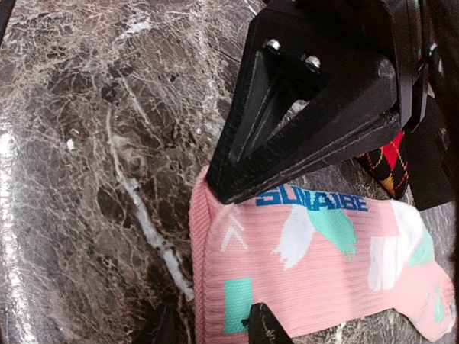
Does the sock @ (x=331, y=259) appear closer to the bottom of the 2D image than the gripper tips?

No.

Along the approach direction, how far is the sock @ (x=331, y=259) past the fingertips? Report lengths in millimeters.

Looks like 40 mm.

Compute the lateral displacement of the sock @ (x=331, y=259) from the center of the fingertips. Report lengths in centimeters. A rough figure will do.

Looks like 7 cm to the right.

